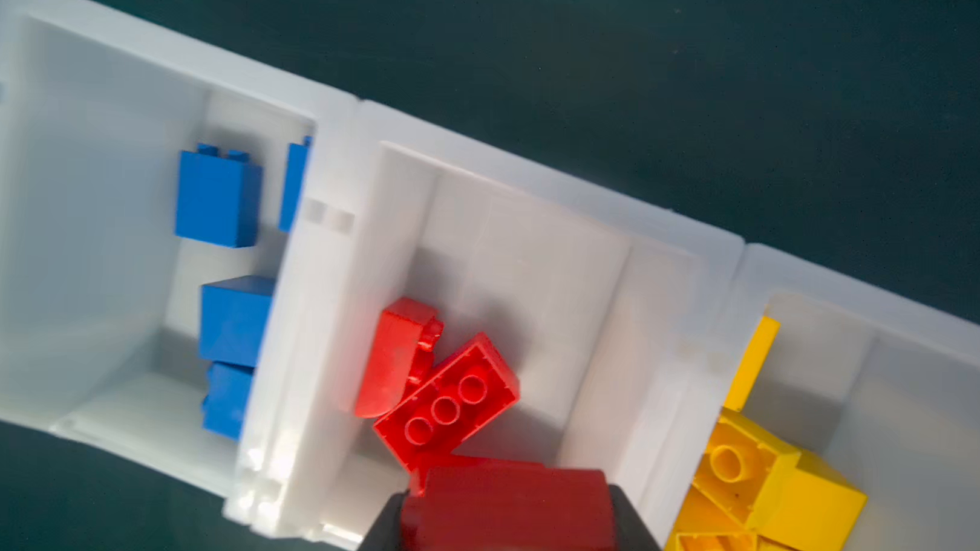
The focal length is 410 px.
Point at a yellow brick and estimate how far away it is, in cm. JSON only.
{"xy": [809, 524], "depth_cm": 17.5}
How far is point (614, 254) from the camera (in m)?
0.198
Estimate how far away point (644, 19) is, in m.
0.187
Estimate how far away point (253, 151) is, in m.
0.206
